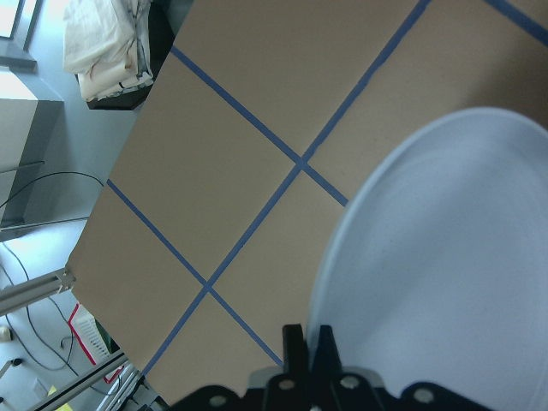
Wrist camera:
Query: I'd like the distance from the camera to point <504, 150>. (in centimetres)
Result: ~20.9 centimetres
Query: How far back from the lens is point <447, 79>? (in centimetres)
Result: ~38.2 centimetres
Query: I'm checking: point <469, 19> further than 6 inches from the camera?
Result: Yes
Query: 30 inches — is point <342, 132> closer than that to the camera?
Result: Yes
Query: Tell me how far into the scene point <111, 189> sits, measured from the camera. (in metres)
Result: ~0.621 metres
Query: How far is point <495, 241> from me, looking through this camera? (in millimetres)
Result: ~231 millimetres
